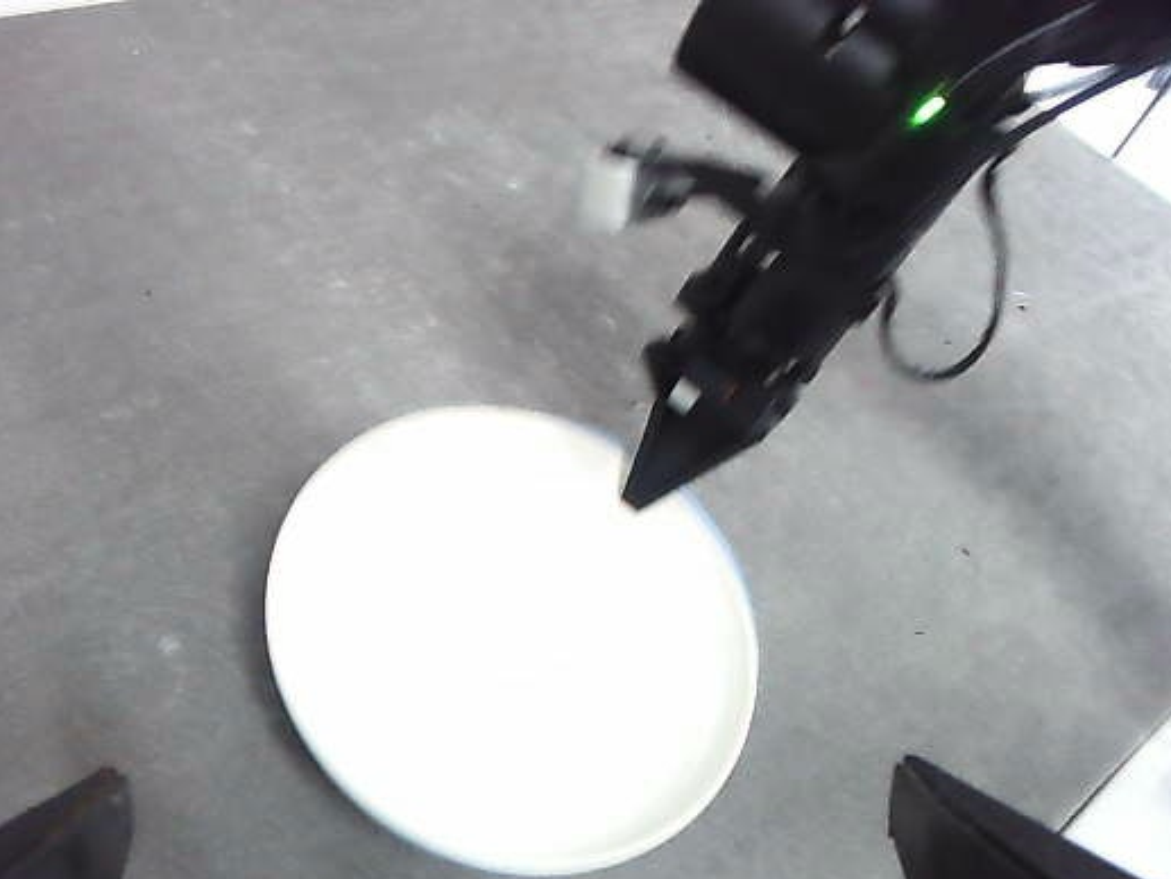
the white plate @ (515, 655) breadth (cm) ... 21.0
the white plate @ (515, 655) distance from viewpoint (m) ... 0.454
